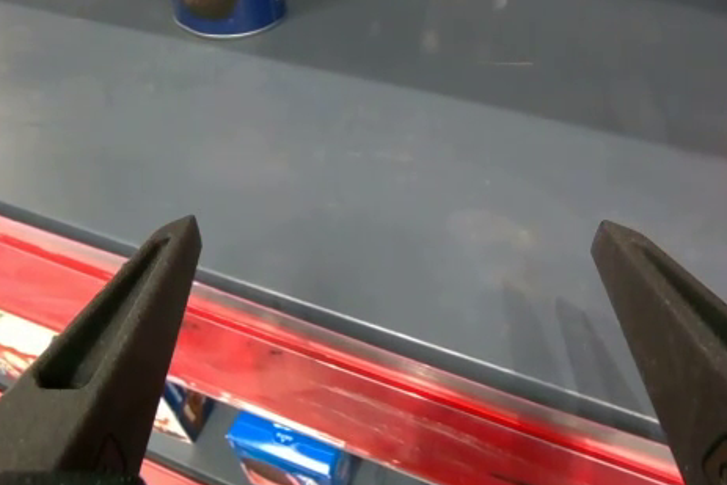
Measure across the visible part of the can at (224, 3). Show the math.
True span ≈ 5.7 cm
Edge pixels: (173, 3), (284, 3)
Span in the image = 284 − 173 = 111 px
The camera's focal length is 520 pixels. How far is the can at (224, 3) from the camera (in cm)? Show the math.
Depth = focal length × true span ÷ span in the image = 520 × 5.7 ÷ 111 = 26.7 cm
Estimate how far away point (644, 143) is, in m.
0.21
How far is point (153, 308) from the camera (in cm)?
9.4
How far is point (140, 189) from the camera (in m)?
0.20
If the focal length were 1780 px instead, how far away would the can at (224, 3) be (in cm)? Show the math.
Depth = focal length × true span ÷ span in the image = 1780 × 5.7 ÷ 111 = 91.4 cm
